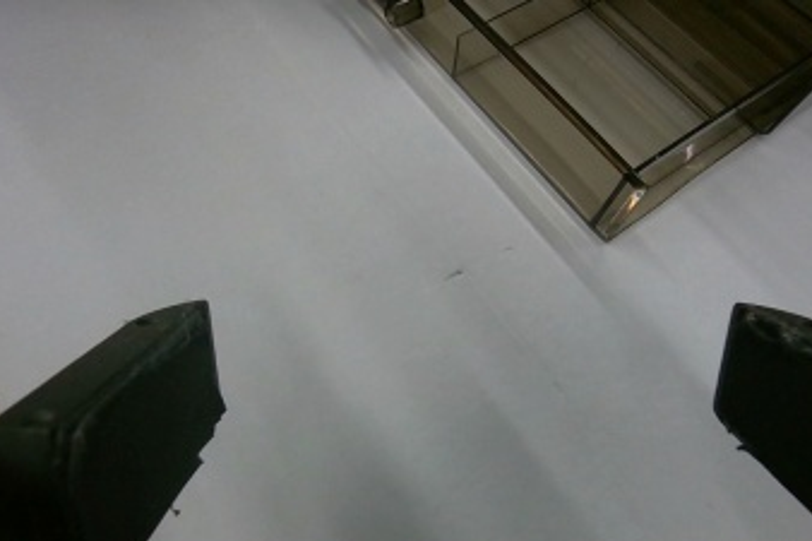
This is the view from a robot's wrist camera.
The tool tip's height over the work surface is 34 mm.
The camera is 140 mm above the work surface.
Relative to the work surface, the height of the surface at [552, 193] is 0 mm.
